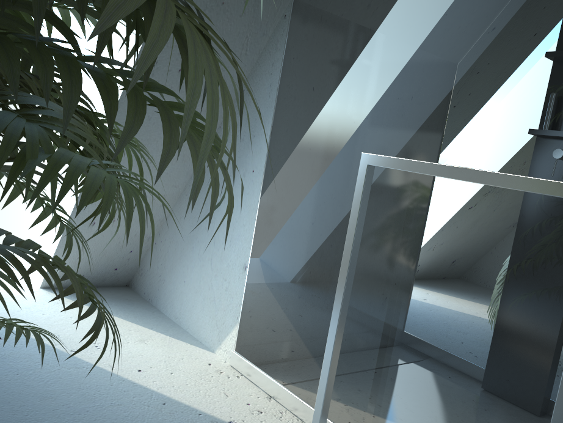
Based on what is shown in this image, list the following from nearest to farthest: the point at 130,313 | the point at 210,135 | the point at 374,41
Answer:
the point at 210,135 → the point at 374,41 → the point at 130,313

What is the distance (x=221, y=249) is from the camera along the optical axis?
2.16 m

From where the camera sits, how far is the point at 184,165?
2.33m

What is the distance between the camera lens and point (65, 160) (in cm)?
48

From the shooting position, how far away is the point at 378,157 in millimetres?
1378

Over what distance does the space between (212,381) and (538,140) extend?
4.29 feet

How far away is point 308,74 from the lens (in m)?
1.81

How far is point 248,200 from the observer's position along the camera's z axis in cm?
204

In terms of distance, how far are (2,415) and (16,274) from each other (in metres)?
1.30

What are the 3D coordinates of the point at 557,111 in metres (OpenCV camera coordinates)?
(0.59, -0.21, 1.16)

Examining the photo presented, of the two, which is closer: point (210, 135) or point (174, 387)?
point (210, 135)

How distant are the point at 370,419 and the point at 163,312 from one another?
1.28m

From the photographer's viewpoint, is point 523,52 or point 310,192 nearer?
point 523,52

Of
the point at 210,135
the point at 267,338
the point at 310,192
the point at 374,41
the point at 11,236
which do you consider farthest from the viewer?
the point at 267,338

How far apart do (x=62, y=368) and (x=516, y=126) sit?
1.55 m

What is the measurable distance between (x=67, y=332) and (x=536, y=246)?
171 centimetres

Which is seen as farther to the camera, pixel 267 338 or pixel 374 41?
pixel 267 338

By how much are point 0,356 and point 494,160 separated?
1652 millimetres

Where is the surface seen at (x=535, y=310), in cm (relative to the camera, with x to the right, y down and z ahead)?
(55, 21, 117)

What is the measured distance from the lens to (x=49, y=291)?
2535 mm

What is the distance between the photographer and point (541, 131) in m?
1.19

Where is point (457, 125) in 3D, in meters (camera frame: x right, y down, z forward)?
(0.44, -0.22, 1.35)

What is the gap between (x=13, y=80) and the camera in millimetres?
377
